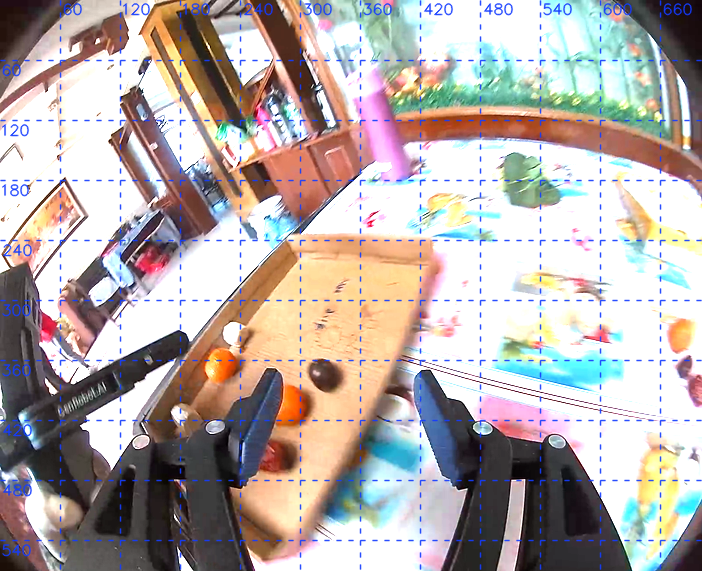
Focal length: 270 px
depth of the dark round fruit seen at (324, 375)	203 mm
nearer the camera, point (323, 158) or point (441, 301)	Point (441, 301)
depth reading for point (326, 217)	430 mm
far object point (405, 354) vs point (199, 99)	Point (199, 99)
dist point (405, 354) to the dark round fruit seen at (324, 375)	68 mm
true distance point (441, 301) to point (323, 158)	1389 mm
